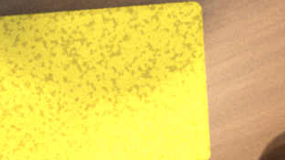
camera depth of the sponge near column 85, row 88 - 18.7 cm
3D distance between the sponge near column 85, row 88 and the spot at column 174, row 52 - 4.2 cm
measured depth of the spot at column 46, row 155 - 19.4 cm
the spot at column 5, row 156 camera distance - 19.5 cm
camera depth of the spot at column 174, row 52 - 18.2 cm
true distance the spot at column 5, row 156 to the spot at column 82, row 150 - 3.6 cm
